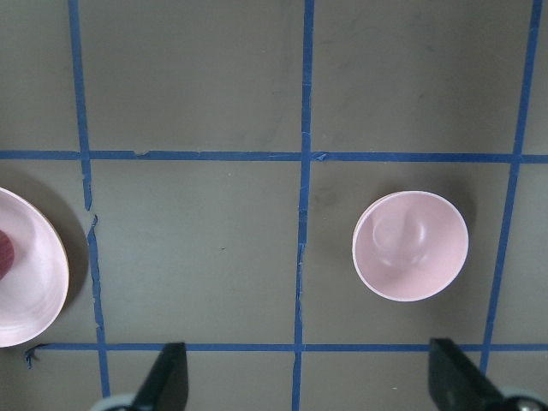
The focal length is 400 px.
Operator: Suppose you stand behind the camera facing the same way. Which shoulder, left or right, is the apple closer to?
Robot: left
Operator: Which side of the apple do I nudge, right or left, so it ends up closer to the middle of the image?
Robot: left
